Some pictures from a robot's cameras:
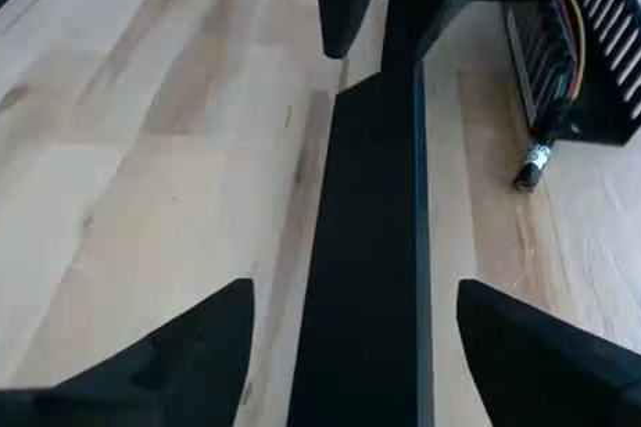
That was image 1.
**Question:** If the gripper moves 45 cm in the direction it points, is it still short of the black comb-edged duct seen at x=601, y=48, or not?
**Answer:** Nope

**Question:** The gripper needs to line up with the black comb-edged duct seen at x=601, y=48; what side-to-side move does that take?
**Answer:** Probably 16.0 cm to the right.

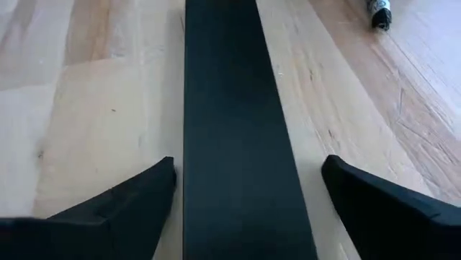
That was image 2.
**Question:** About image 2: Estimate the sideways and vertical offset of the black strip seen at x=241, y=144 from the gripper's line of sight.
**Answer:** Roughly 0.6 cm to the left and 1.7 cm up.

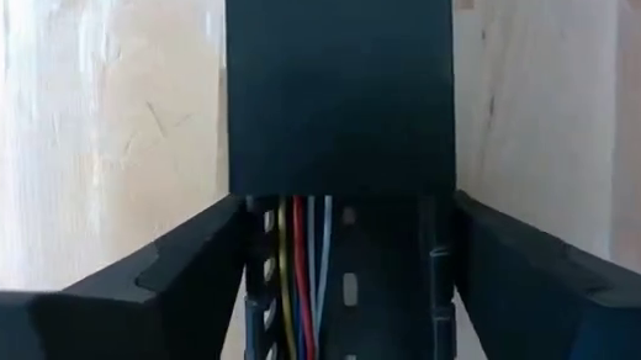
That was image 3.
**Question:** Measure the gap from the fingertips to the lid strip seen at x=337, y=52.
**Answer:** Distance is 4.4 cm.

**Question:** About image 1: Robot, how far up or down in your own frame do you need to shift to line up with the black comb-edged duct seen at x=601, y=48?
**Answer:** It's 6.1 cm up.

